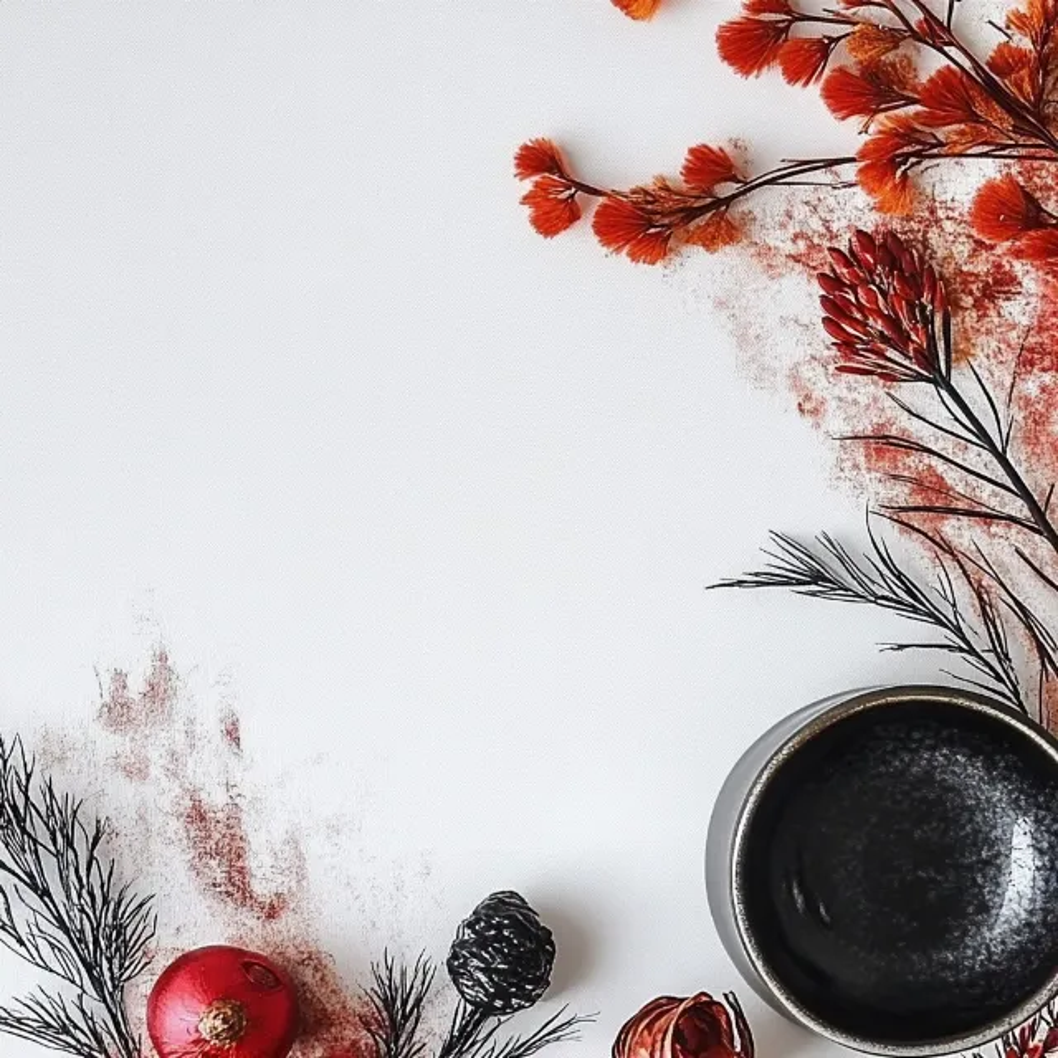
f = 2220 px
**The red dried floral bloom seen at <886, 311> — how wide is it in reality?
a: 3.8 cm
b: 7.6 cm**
a

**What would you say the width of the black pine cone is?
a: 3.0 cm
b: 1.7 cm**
a

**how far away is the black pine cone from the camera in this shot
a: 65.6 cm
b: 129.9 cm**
a

